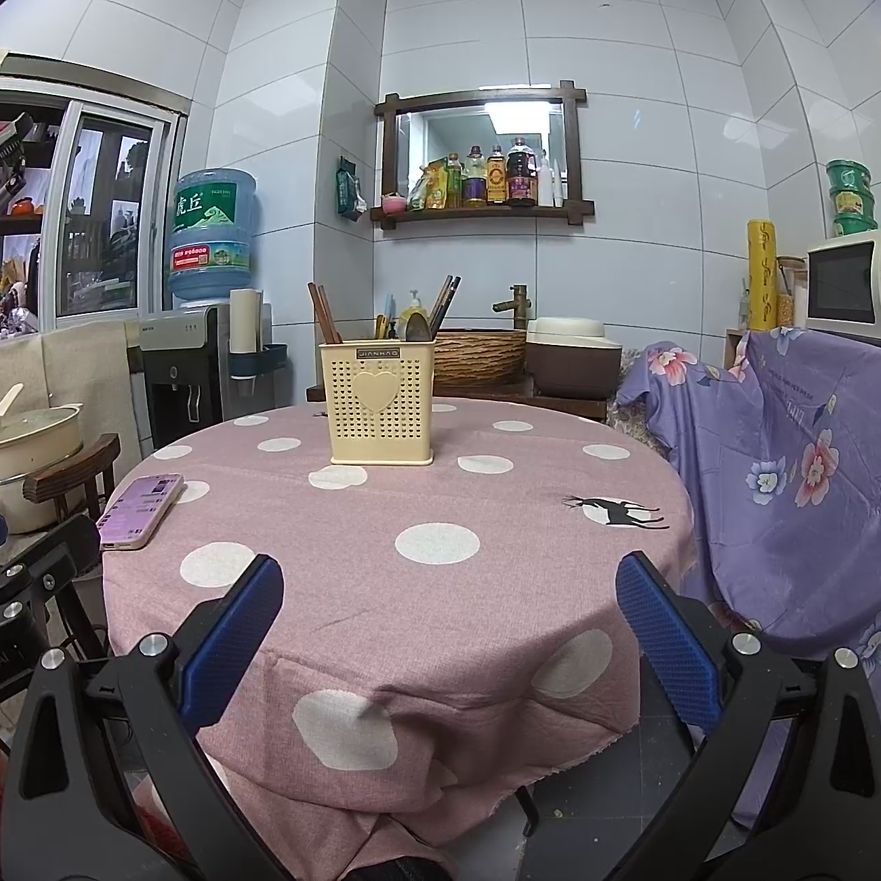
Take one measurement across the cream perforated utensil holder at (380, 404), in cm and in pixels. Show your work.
Actual span ≈ 13.1 cm
Edges: (326, 402), (431, 402)
Apparent span = 431 - 326 = 105 px
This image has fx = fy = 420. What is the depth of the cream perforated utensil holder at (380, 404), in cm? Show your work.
Distance = focal length * actual span / apparent span = 420 * 13.1 / 105 = 52.4 cm
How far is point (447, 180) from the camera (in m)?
1.208
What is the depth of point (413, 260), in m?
1.405
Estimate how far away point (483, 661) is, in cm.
22.0
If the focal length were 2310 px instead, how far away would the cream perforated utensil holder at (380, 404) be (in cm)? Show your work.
Distance = focal length * actual span / apparent span = 2310 * 13.1 / 105 = 288.2 cm
